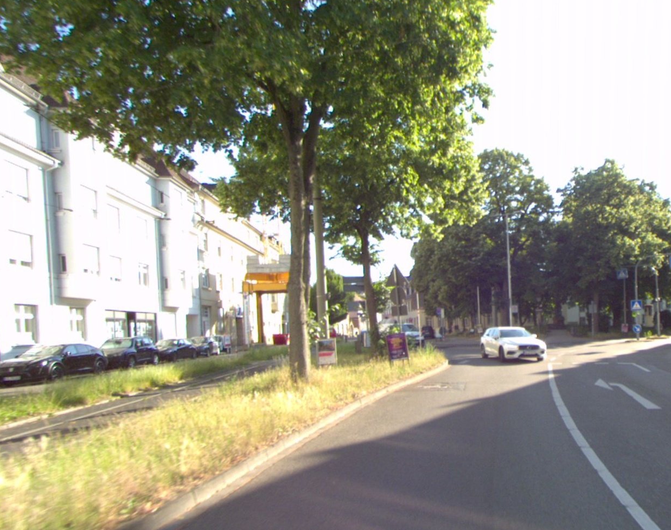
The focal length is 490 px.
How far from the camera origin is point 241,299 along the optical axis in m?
59.8

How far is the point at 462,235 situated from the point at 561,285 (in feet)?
43.0

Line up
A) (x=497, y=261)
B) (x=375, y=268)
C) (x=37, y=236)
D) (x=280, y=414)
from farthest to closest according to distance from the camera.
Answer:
(x=497, y=261), (x=37, y=236), (x=375, y=268), (x=280, y=414)

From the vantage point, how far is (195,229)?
47568 mm

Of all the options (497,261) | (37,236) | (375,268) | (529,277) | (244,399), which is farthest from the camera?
(529,277)

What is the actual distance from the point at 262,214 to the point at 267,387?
10215 mm

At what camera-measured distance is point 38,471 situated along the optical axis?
6275 millimetres

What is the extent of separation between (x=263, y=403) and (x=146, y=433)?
2.63m

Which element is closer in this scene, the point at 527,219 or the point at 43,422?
the point at 43,422

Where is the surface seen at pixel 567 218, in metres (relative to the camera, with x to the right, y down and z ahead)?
(22.28, -4.75, 44.16)

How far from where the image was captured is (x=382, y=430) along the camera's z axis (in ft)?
25.6

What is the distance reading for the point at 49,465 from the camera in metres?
6.73

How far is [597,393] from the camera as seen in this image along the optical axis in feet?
33.2

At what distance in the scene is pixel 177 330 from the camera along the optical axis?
43.7 meters

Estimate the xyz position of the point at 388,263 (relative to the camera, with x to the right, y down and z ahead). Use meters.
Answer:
(2.52, -0.06, 21.90)

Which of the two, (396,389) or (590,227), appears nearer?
(396,389)

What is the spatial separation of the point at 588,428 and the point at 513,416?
1.52 m

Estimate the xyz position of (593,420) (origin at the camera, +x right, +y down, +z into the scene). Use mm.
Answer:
(4347, 2591, 7341)

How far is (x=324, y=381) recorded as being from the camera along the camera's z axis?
11.7 metres

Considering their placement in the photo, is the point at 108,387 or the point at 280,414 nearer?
the point at 280,414

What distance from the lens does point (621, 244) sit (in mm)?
36402

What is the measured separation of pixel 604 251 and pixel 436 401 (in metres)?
34.0

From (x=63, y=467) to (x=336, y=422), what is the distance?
3.80 m
